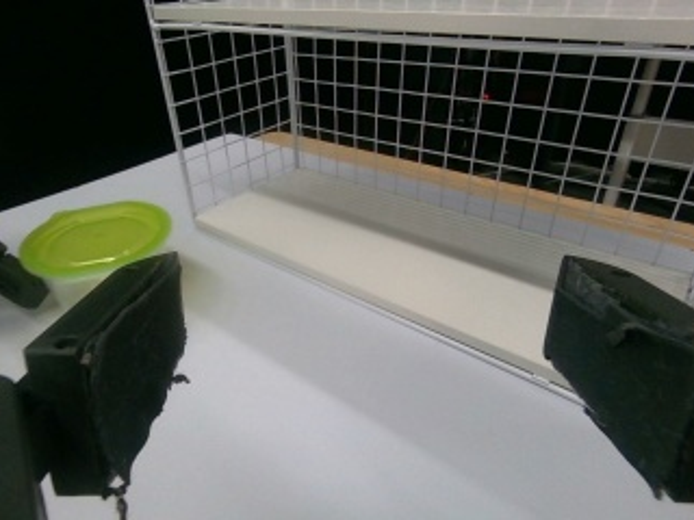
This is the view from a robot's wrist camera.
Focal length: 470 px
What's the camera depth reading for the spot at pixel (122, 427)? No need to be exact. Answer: Somewhere near 0.07 m.
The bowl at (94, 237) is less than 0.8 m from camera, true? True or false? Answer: true
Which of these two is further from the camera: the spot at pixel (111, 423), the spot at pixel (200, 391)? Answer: The spot at pixel (200, 391) is further away.
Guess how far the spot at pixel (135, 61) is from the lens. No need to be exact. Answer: Looks like 0.76 m.
